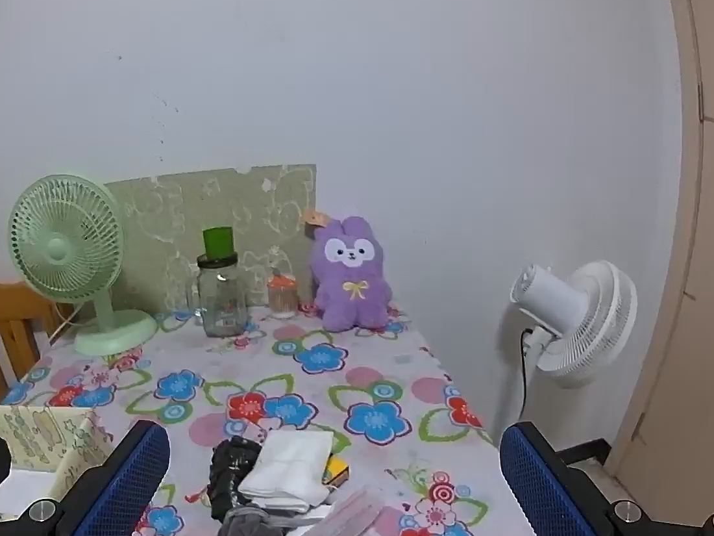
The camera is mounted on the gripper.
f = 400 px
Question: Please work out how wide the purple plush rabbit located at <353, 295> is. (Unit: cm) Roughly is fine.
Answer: The estimated width of the purple plush rabbit located at <353, 295> is 12 centimeters.

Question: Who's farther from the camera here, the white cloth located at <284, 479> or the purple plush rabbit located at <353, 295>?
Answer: When the white cloth located at <284, 479> and the purple plush rabbit located at <353, 295> are compared by camera distance, the farther is the purple plush rabbit.

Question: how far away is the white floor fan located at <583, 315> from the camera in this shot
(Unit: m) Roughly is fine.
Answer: Looking through the camera, the white floor fan located at <583, 315> is about 0.70 meters away.

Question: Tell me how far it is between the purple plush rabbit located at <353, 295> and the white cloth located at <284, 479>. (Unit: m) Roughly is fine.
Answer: Going straight from the purple plush rabbit located at <353, 295> to the white cloth located at <284, 479> covers 0.42 meters.

